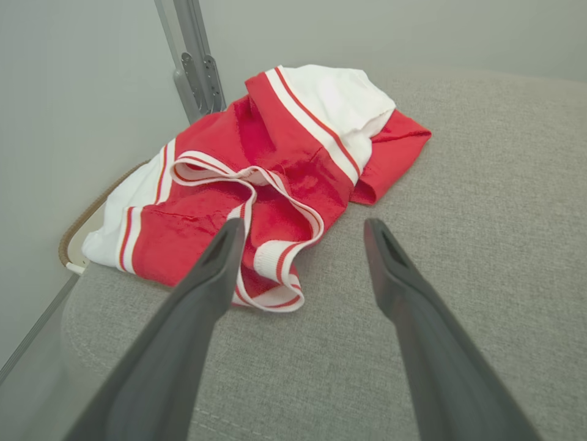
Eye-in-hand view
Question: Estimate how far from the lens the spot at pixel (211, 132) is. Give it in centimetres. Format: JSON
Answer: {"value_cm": 24.2}

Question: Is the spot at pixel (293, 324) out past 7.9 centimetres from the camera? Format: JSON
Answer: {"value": true}

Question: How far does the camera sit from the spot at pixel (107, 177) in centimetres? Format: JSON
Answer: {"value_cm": 60.2}

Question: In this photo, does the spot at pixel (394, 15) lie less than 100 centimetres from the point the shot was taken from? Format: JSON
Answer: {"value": true}

